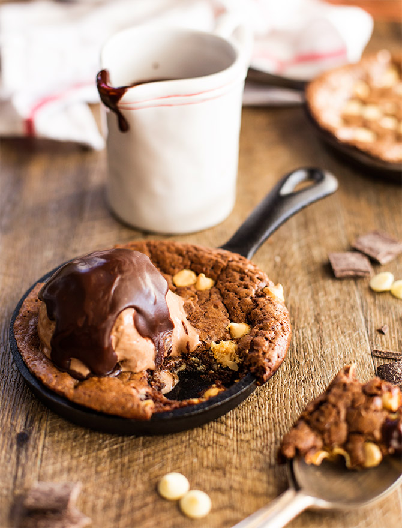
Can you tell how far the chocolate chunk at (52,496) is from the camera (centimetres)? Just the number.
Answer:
32.9
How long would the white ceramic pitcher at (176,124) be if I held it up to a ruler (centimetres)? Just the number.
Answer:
10.7
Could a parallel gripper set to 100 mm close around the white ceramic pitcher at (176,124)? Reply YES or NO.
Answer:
YES
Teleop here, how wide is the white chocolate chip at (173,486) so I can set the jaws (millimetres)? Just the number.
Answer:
12
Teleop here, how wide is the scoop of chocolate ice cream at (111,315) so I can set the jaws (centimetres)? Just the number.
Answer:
6.0
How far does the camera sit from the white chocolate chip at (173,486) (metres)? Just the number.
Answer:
0.340
